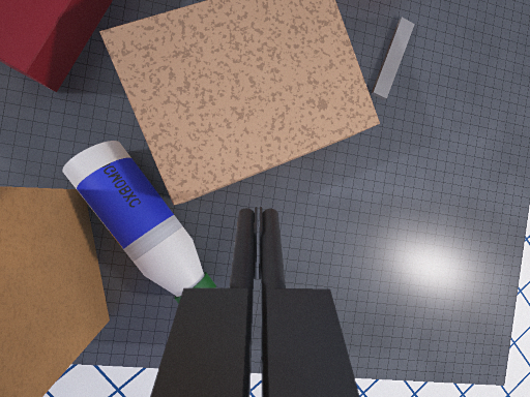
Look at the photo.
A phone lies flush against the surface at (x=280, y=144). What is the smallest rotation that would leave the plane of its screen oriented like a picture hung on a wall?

90°

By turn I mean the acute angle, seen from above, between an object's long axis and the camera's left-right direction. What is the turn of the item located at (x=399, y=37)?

68°

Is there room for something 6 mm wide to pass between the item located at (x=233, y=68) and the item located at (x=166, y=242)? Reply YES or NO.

YES

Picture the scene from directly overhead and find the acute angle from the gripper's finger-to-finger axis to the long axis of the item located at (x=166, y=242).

54°

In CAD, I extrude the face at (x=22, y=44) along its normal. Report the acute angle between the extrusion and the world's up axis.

0°

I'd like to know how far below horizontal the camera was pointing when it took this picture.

81°

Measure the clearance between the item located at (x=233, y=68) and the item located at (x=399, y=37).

38 mm

